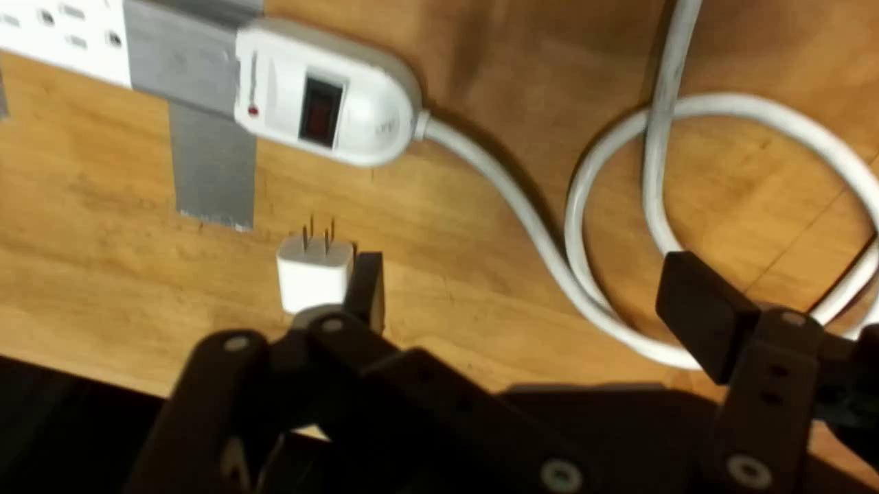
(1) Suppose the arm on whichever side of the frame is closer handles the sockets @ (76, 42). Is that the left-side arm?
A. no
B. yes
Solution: B
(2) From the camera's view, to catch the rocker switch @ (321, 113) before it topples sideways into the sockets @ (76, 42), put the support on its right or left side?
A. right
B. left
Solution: B
